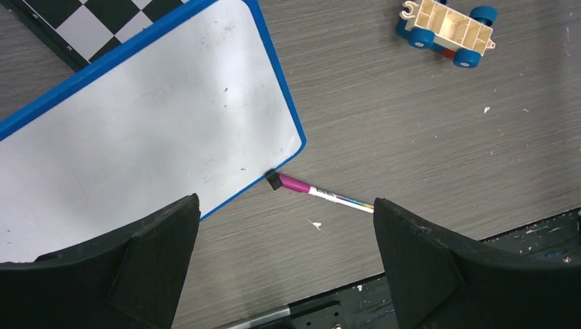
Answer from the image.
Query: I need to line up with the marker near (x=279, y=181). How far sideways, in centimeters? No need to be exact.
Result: 1 to the left
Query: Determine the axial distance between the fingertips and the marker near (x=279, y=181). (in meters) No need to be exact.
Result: 0.12
